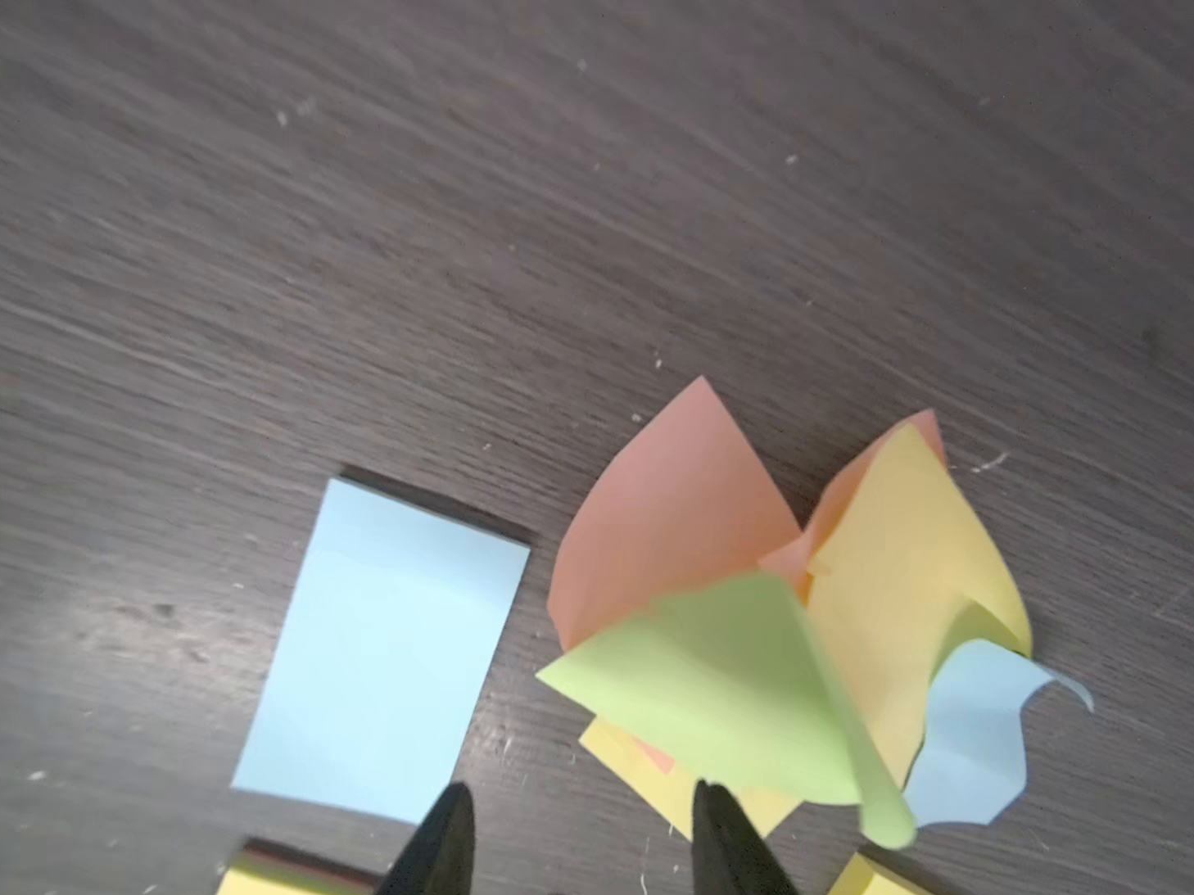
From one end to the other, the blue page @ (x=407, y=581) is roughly 8 centimeters.
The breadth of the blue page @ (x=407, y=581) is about 5 centimeters.
